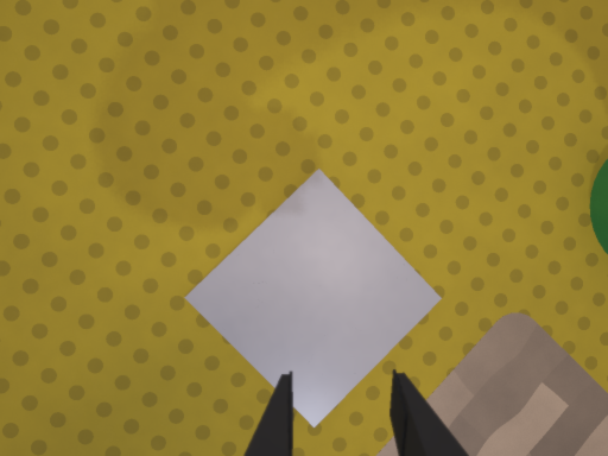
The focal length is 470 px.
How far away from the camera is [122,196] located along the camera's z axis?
10.60 inches

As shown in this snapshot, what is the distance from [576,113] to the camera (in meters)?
0.30

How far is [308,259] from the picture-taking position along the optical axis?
27.8 cm

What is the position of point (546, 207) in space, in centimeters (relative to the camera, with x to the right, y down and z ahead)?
(15.3, -1.3, 29.5)

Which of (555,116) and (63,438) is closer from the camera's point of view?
(63,438)

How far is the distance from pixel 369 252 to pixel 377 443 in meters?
0.12

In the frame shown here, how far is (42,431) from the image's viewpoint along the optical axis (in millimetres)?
265

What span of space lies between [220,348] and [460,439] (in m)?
0.16

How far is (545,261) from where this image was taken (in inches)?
11.62

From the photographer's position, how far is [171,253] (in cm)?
27.2

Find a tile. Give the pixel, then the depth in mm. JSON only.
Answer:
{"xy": [314, 297], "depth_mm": 278}

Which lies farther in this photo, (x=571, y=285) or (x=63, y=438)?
(x=571, y=285)

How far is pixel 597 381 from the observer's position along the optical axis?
11.76 inches

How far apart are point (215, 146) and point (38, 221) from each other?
4.25 inches

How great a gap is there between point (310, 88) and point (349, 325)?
144 mm

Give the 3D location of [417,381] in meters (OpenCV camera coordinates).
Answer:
(0.069, 0.094, 0.287)

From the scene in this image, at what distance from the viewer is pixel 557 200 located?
29.6 centimetres
